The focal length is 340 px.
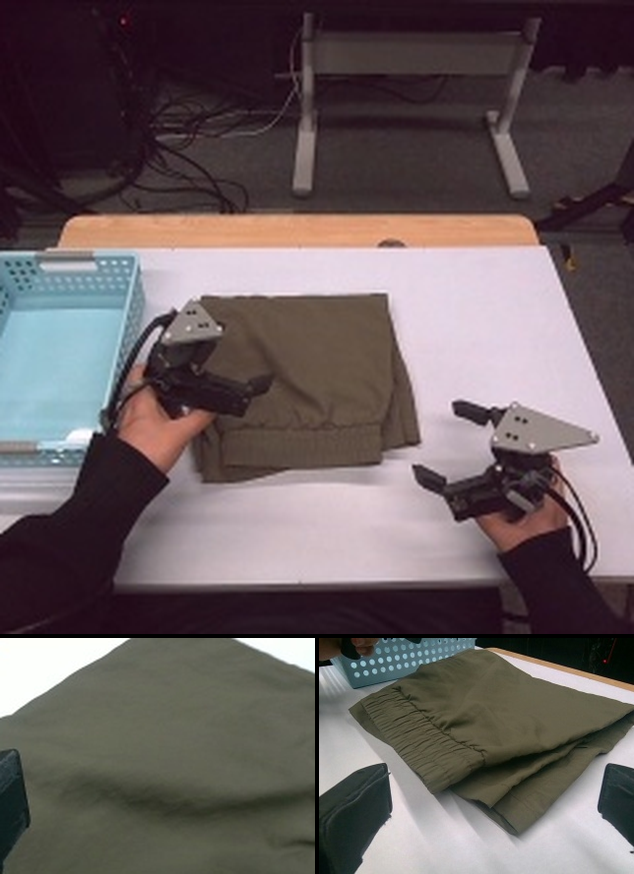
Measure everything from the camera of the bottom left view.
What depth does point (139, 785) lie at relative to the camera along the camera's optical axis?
18.2cm

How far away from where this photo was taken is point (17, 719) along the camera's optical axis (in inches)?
9.15

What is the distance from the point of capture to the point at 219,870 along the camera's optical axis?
15.9cm

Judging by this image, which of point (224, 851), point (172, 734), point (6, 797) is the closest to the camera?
point (6, 797)

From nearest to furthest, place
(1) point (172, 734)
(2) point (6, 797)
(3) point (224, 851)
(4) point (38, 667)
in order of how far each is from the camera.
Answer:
(2) point (6, 797) → (3) point (224, 851) → (1) point (172, 734) → (4) point (38, 667)

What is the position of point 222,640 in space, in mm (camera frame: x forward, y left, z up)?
(280, -54, 95)

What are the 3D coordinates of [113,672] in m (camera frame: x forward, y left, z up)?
(0.263, 0.034, 0.064)

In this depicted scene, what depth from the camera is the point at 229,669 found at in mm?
260

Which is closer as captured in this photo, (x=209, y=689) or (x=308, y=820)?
(x=308, y=820)

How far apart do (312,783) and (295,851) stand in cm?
3.8

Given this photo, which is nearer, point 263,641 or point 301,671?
point 301,671

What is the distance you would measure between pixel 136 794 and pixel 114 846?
30 mm

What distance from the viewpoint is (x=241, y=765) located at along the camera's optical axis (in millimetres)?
189

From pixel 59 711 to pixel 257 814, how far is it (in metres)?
0.15

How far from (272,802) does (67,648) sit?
244mm

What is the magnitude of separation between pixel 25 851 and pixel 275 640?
0.988 feet

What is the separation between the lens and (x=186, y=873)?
0.16m

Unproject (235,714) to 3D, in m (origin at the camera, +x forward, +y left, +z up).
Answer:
(0.229, -0.053, 0.028)

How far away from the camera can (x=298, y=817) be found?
6.78 inches

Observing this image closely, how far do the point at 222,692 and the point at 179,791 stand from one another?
10.2 cm

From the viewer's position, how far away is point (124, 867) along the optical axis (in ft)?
0.53

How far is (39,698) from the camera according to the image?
0.25m
